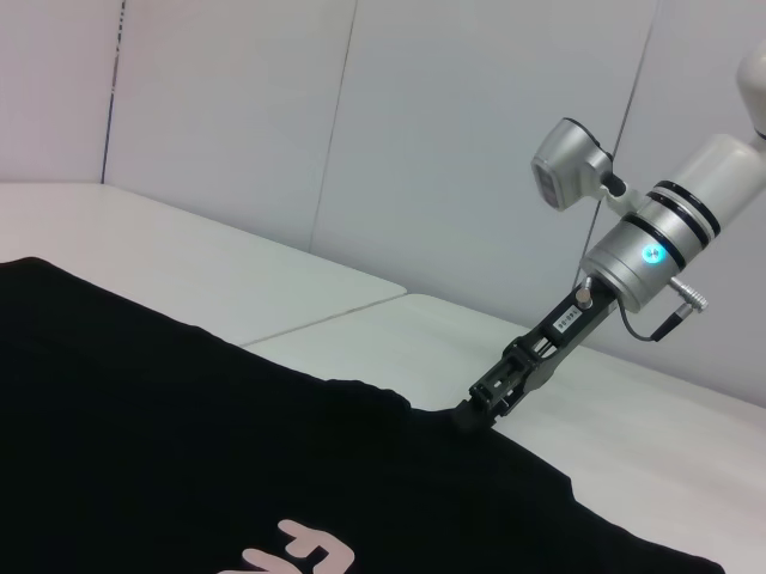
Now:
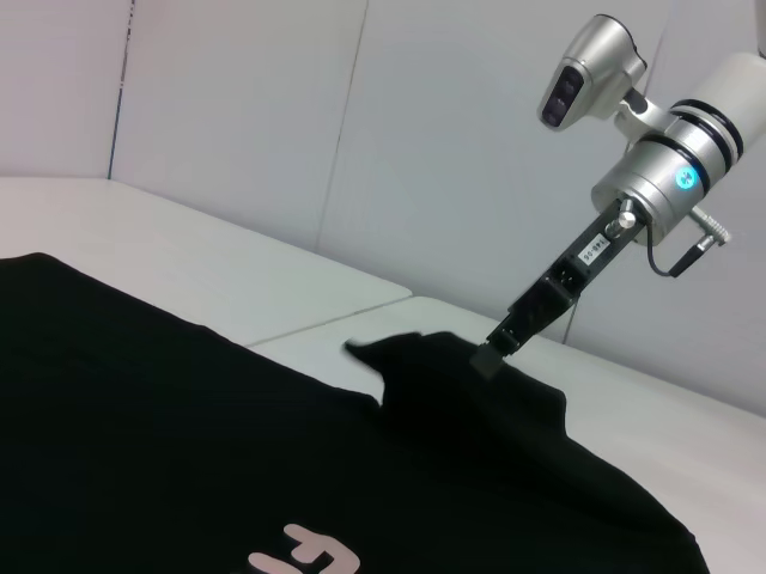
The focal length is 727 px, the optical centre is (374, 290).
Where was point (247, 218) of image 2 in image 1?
[241, 219]
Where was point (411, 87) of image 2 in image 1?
[401, 86]
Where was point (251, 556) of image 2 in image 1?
[246, 552]
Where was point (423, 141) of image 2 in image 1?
[414, 139]
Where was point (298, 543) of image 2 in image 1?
[292, 538]
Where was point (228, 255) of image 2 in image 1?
[222, 256]
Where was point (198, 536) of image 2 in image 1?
[193, 533]
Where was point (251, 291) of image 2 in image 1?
[246, 291]
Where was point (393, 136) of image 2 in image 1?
[384, 135]
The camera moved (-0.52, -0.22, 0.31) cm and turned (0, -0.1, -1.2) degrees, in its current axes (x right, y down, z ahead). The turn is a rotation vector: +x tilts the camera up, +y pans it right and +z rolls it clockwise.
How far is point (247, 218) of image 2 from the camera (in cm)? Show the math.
Same point in image 1: (241, 219)
Lens distortion: small
Corrected for the turn = (241, 219) rotated by (0, 0.1, 1.2) degrees = (244, 216)
Shift in x = 244 - 247 = -3 px, too small to triangulate
Depth ≈ 103.4 cm
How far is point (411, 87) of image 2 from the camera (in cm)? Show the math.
Same point in image 1: (401, 86)
Lens distortion: small
Corrected for the turn = (401, 86) rotated by (0, 0.1, 1.2) degrees = (407, 87)
Shift in x = 407 - 411 = -4 px, too small to triangulate
Depth ≈ 90.7 cm
